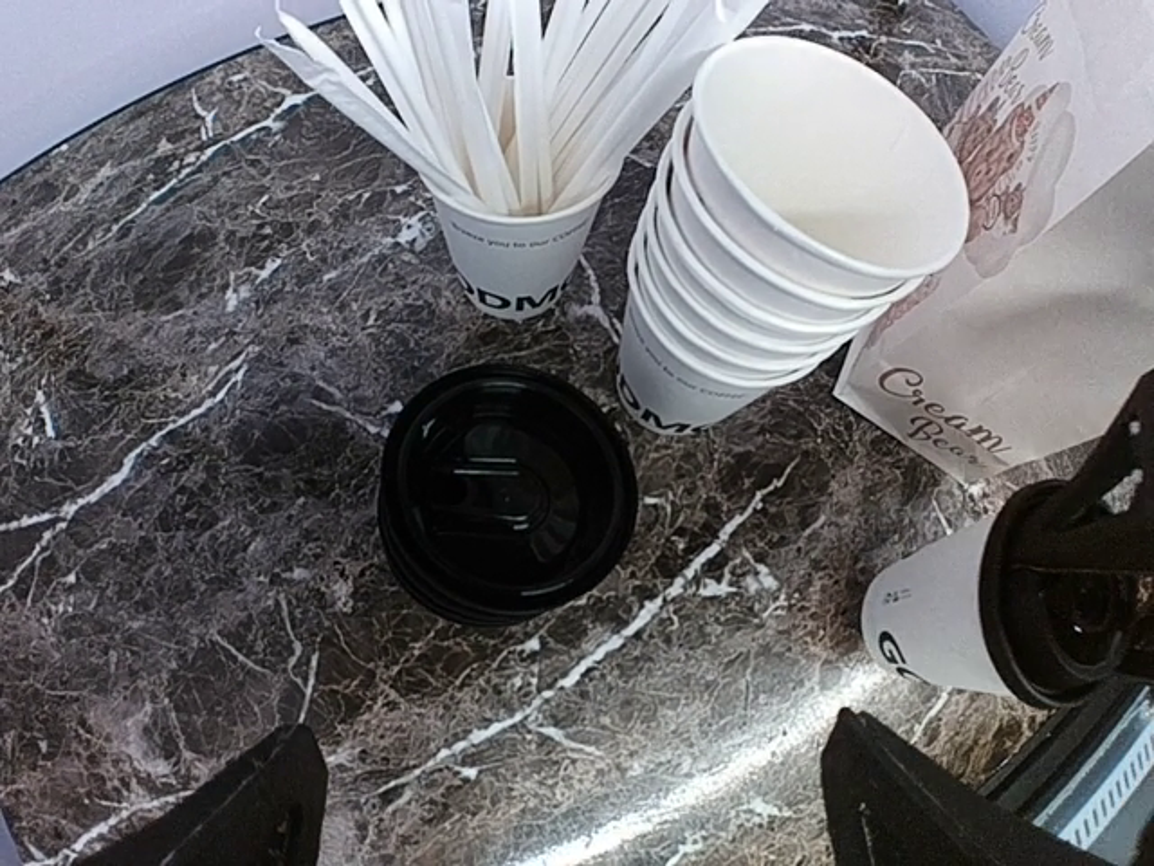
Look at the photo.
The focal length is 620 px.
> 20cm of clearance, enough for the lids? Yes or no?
Yes.
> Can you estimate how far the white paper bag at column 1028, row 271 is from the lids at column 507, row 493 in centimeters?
22.1
